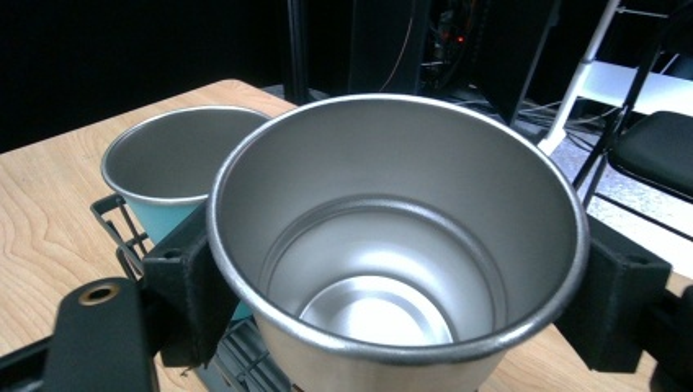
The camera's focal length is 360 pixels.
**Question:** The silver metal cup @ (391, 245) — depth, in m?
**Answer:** Somewhere near 0.12 metres.

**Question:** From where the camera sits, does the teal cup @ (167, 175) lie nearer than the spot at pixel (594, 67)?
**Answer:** Yes

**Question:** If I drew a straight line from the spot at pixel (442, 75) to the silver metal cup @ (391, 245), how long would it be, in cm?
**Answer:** Just about 189 centimetres.

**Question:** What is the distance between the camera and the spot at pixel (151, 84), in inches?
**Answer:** Somewhere near 49 inches.

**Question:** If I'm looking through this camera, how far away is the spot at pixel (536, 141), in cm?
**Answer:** Somewhere near 168 centimetres.

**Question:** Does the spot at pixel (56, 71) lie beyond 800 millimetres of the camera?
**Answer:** Yes

